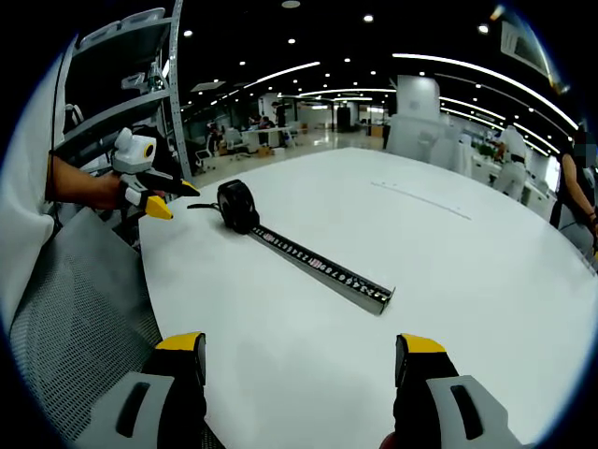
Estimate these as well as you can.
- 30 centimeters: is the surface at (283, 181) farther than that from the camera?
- Yes
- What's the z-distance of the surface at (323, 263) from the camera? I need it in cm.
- 25.5 centimeters
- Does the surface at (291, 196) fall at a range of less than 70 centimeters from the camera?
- Yes
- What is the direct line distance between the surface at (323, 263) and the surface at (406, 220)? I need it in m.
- 0.209 meters
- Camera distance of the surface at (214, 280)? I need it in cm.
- 25.5 centimeters
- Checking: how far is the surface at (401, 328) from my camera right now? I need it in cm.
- 16.8 centimeters
